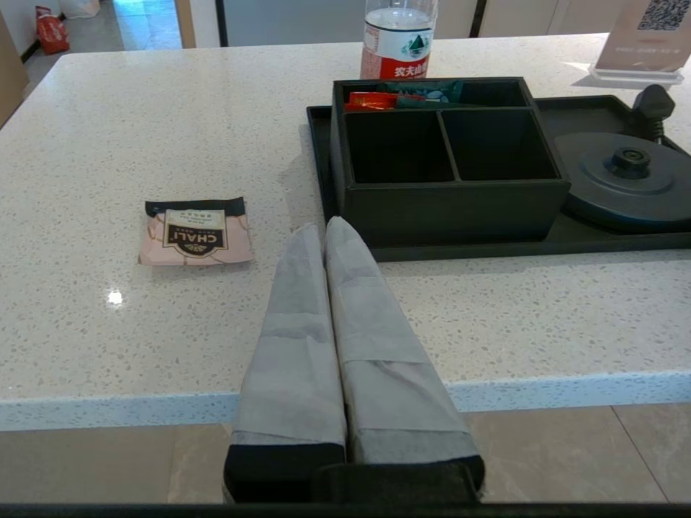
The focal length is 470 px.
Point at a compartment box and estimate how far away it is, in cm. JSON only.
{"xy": [446, 173], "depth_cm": 35.7}
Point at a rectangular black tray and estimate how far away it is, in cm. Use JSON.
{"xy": [571, 114], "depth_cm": 53.3}
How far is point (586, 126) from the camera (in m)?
0.51
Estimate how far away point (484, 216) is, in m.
0.36
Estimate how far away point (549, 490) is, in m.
1.06
